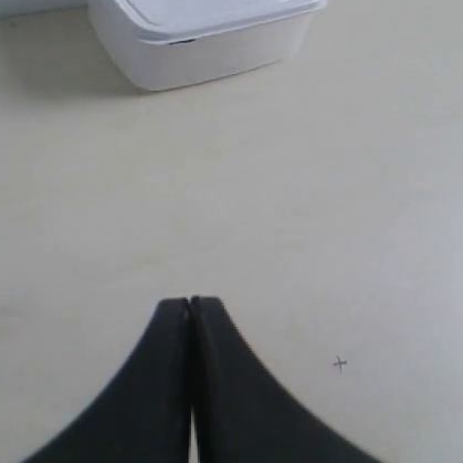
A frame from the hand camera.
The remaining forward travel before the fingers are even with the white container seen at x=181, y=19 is 33.2 centimeters.
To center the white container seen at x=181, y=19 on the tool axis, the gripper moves 0.3 centimeters left and 5.0 centimeters up.
